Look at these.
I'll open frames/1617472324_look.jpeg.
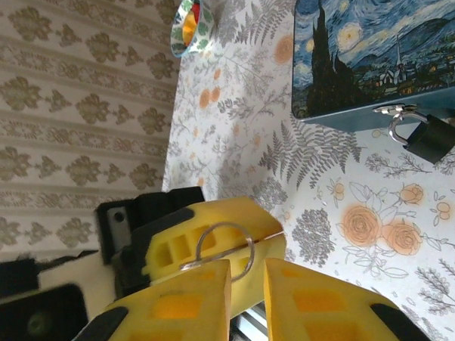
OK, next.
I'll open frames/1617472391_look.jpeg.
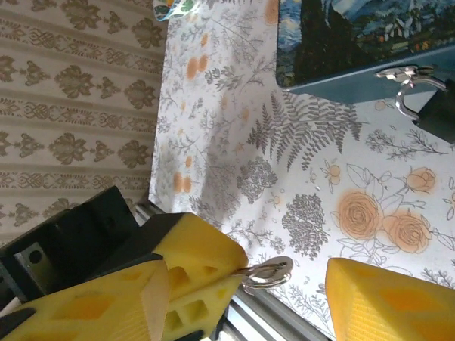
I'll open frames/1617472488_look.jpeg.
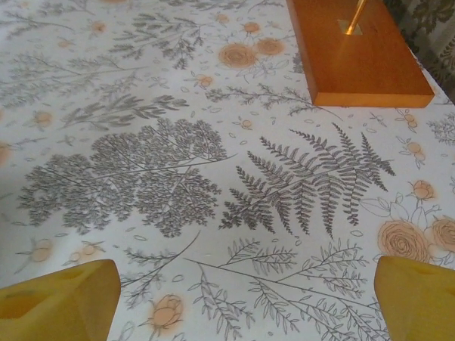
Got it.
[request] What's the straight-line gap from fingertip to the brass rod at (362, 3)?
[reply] 32.5 centimetres
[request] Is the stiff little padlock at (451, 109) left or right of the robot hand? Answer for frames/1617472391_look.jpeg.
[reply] Right
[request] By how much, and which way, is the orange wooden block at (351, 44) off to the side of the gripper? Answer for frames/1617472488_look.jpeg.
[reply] 11.5 centimetres right
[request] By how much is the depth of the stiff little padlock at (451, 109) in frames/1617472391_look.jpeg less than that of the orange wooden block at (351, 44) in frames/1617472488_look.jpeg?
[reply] 14.4 centimetres
